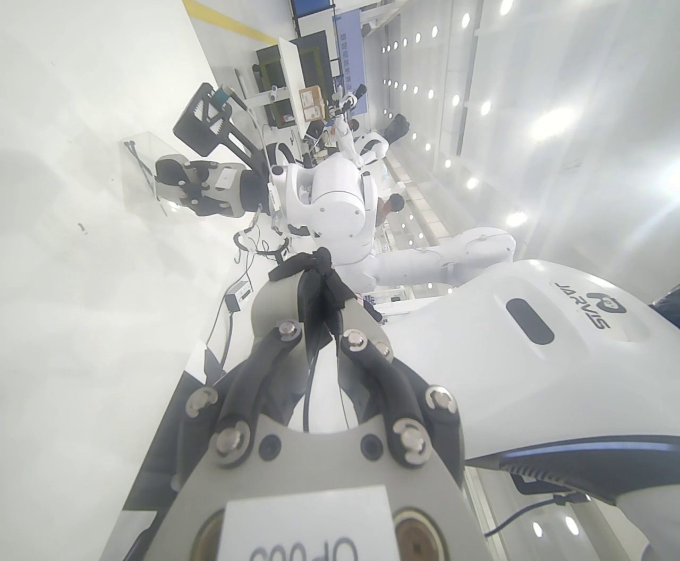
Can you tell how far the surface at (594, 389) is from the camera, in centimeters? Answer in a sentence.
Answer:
From where the picture was taken, the surface at (594, 389) is about 23.9 cm away.
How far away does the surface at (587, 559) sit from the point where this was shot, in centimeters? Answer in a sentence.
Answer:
In camera coordinates, the surface at (587, 559) has a depth of 247.5 cm.
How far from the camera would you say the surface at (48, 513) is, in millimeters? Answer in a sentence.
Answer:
From the viewpoint of this photo, the surface at (48, 513) is 193 mm away.
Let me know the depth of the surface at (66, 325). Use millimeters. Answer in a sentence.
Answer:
The estimated depth of the surface at (66, 325) from the camera is 224 mm.
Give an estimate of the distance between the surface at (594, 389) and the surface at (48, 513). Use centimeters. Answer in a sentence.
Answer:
The vector from the surface at (594, 389) to the surface at (48, 513) has a length of 50.6 cm.
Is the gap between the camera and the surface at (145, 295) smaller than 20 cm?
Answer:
No
